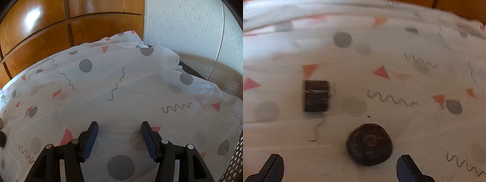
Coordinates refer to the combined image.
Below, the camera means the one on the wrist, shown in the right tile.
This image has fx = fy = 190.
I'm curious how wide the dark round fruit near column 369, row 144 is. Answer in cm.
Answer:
About 4.3 centimeters, judging by the image.
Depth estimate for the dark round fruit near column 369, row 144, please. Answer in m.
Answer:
The camera is 0.168 meters from the dark round fruit near column 369, row 144.
